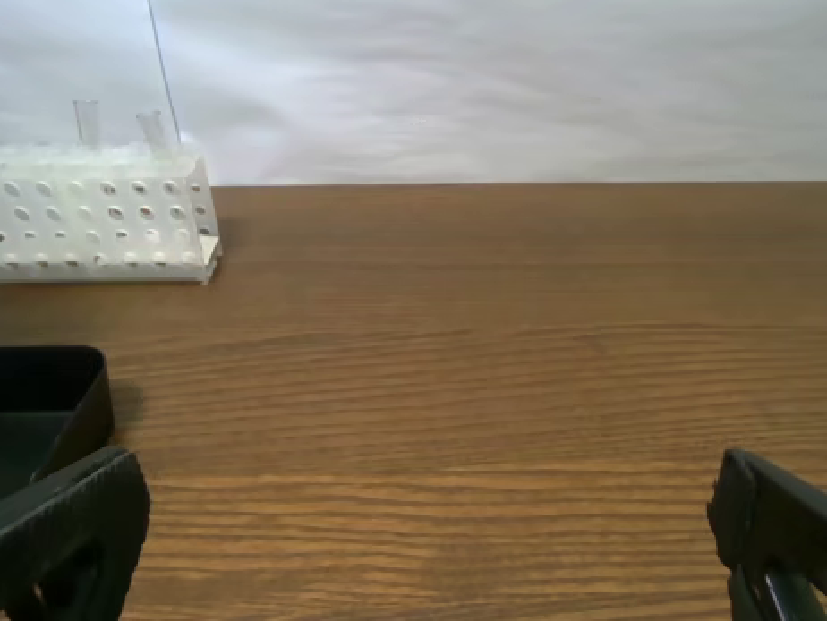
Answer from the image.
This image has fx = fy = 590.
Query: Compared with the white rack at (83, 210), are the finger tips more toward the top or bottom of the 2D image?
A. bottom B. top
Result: A.
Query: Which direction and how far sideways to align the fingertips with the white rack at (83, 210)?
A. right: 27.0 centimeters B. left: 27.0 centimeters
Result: B.
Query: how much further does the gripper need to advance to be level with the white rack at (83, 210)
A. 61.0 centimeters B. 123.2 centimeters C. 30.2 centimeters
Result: C.
